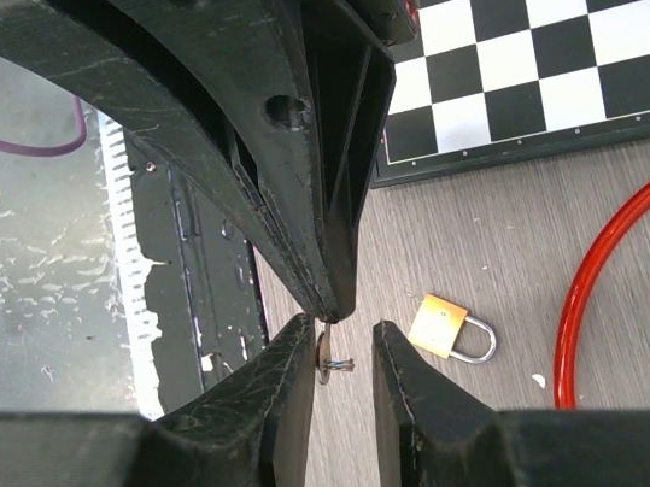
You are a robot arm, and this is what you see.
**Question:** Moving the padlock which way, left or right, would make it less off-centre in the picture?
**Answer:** Left.

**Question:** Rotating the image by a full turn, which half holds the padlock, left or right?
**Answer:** Right.

